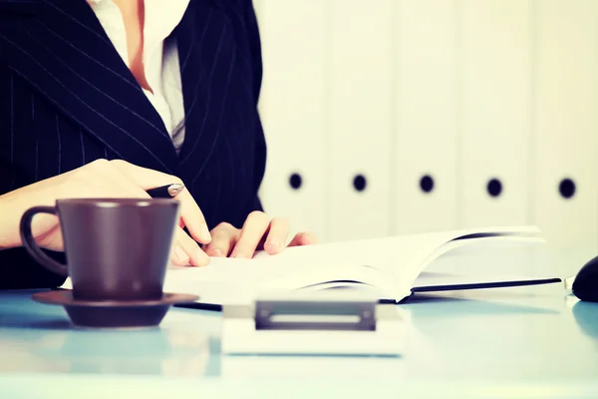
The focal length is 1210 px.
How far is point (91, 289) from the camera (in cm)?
94.3
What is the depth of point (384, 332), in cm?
86.2
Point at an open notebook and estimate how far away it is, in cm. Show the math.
Pixel: (346, 266)
Edge pixels: (63, 286), (541, 238)
Size in the image = √((541 − 63)² + (286 − 238)²) = 480 px
Physical size ≈ 45.7 cm
Depth = focal length × physical size / size in the image = 1210 × 45.7 / 480 = 115.2 cm
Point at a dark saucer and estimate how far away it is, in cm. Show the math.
Pixel: (114, 309)
Edge pixels: (32, 297), (195, 299)
Size in the image = √((195 − 32)² + (299 − 297)²) = 163 px
Physical size ≈ 12.9 cm
Depth = focal length × physical size / size in the image = 1210 × 12.9 / 163 = 95.8 cm
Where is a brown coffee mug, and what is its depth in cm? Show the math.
Pixel: (110, 244)
Edge pixels: (22, 238), (169, 250)
Size in the image = √((169 − 22)² + (250 − 238)²) = 147 px
Physical size ≈ 11.5 cm
Depth = focal length × physical size / size in the image = 1210 × 11.5 / 147 = 94.7 cm
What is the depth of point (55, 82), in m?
1.594
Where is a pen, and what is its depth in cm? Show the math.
Pixel: (165, 191)
Edge pixels: (146, 192), (183, 188)
Size in the image = √((183 − 146)² + (192 − 188)²) = 37 px
Physical size ≈ 3.9 cm
Depth = focal length × physical size / size in the image = 1210 × 3.9 / 37 = 127.5 cm
